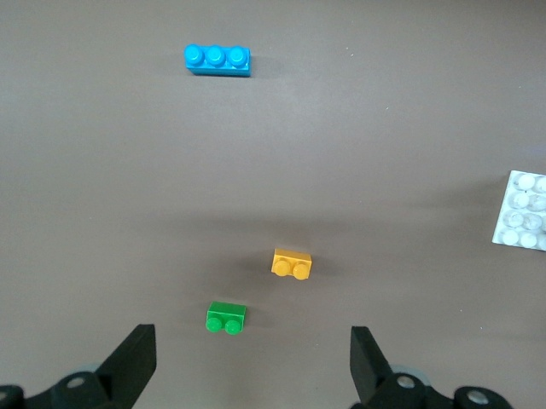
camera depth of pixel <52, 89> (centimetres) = 52.9
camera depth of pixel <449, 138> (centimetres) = 54.2
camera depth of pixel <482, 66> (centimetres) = 52.2
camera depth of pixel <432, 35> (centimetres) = 51.5
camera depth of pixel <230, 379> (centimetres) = 62.2
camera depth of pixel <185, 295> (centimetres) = 59.2
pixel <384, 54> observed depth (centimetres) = 52.0
